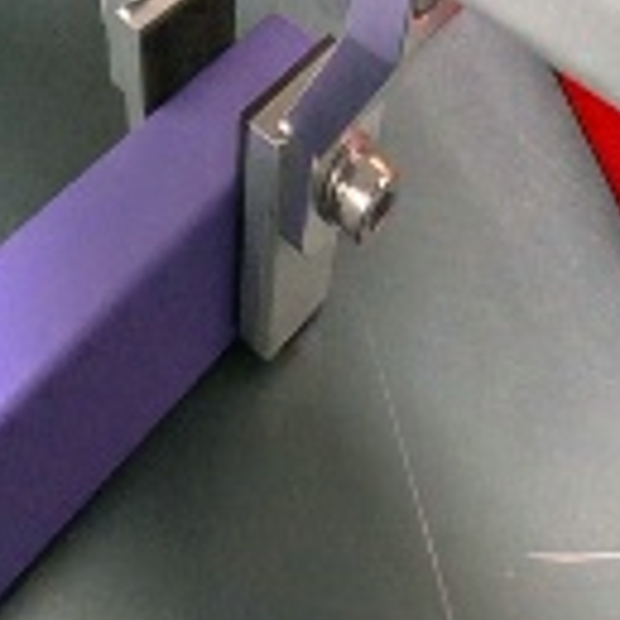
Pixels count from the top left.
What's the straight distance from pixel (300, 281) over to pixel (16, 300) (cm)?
Estimated: 5.4 cm.

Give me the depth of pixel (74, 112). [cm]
It's about 17.0 cm away.

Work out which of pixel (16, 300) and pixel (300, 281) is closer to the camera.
Should be pixel (16, 300).

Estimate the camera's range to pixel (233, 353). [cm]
Roughly 14.6 cm from the viewpoint.

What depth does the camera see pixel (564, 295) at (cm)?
Its depth is about 16.5 cm.

